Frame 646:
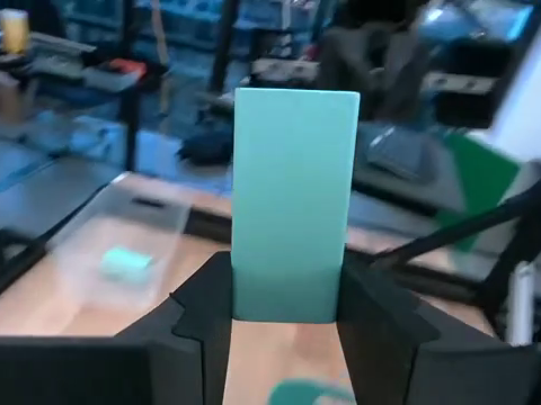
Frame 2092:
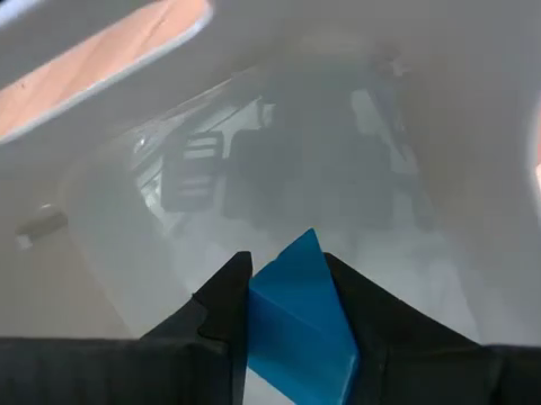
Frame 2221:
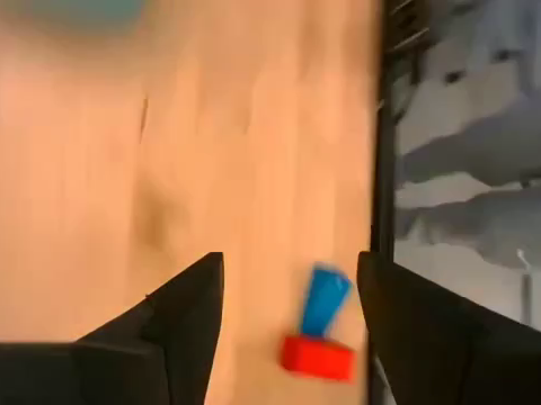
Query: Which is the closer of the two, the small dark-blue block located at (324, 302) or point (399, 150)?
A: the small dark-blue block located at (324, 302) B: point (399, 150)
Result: A: the small dark-blue block located at (324, 302)
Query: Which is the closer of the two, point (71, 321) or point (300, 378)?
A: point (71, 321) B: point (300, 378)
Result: A: point (71, 321)
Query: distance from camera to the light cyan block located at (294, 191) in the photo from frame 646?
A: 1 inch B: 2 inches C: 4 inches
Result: C: 4 inches
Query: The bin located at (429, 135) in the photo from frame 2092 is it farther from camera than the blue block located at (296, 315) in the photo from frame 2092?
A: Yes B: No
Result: A: Yes
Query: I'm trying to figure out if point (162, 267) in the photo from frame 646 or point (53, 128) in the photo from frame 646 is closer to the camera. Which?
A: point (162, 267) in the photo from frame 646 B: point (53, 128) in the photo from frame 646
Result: A: point (162, 267) in the photo from frame 646
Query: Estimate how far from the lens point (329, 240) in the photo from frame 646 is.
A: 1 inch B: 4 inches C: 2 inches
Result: B: 4 inches
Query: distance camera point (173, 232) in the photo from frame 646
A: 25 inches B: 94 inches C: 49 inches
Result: A: 25 inches
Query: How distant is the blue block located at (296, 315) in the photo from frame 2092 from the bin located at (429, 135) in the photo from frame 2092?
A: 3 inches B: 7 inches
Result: A: 3 inches
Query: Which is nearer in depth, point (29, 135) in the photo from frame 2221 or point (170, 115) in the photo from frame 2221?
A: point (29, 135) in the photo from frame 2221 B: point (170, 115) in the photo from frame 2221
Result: A: point (29, 135) in the photo from frame 2221
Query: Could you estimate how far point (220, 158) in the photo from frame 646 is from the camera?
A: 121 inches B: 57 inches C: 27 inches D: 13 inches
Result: A: 121 inches
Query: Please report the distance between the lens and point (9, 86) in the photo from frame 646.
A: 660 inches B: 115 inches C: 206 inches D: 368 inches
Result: B: 115 inches
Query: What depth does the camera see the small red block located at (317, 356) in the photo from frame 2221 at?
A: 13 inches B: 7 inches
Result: A: 13 inches
